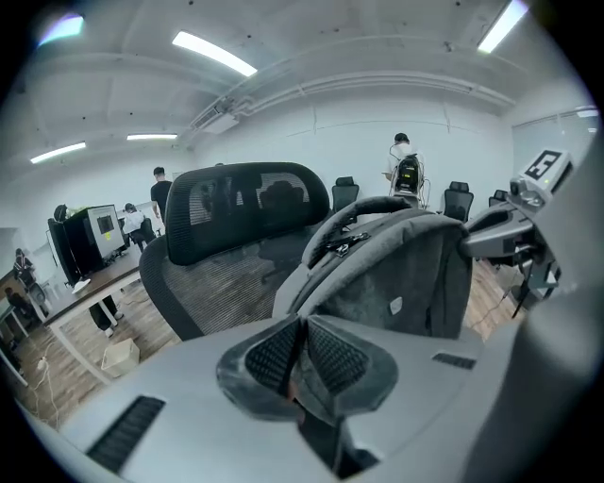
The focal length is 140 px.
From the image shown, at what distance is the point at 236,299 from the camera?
0.291 metres

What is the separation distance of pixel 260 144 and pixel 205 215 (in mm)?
3919

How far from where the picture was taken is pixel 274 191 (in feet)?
1.038

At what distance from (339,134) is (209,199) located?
310.1cm

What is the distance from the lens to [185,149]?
12.795ft

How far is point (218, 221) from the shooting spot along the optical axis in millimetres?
261

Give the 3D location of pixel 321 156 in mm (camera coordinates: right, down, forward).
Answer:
(421, -1810, 2667)

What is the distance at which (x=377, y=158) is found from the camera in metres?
2.244

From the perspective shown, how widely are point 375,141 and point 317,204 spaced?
285.3cm

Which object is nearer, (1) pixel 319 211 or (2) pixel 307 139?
(1) pixel 319 211

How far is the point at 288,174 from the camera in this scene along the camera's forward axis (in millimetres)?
323

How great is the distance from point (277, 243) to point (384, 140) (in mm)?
3018

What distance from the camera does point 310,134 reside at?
8.483ft

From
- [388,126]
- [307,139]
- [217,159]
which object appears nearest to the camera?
[388,126]

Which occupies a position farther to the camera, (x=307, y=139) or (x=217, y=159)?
(x=217, y=159)

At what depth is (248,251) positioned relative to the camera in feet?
1.071

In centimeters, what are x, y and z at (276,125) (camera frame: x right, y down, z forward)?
(-56.6, -278.5, 279.0)

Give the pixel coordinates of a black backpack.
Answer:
(406, 171)
